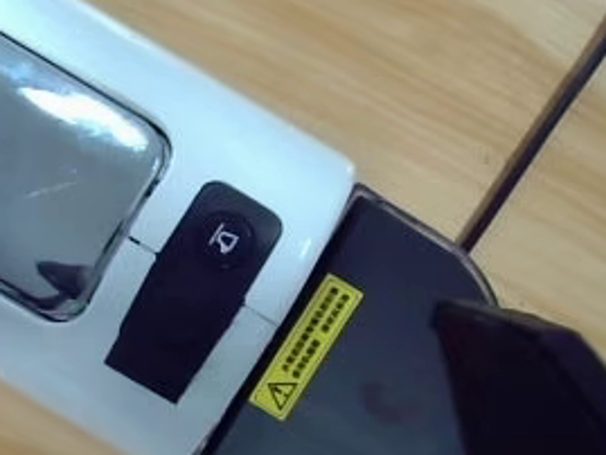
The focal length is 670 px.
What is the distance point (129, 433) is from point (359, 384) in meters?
0.08

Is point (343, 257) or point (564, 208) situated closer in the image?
point (343, 257)

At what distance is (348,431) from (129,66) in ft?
0.39

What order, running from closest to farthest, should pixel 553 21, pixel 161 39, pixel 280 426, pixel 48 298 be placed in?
pixel 48 298 < pixel 280 426 < pixel 161 39 < pixel 553 21

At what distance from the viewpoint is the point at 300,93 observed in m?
0.39

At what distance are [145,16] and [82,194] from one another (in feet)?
0.85

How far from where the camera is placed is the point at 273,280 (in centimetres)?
14.6

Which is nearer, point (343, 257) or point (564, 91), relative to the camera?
point (343, 257)

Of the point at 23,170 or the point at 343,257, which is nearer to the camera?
the point at 23,170

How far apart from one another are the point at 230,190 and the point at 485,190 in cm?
26.7

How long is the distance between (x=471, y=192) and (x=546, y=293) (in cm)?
6.7

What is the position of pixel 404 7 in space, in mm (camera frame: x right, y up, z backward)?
(50, 113, -399)

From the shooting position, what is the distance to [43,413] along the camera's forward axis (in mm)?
339

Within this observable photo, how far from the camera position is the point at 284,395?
197 mm

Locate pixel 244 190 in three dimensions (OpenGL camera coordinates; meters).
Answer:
(-0.013, 0.008, -0.151)

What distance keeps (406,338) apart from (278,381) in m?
0.04

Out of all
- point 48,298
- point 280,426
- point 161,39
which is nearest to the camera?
point 48,298

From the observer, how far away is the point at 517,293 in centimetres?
38.8

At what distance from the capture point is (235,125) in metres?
0.16

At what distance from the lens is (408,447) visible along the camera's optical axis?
0.659 ft

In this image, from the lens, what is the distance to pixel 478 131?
1.300ft

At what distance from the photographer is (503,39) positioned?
1.326ft

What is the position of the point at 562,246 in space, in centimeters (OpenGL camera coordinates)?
(13.5, -1.3, -39.5)
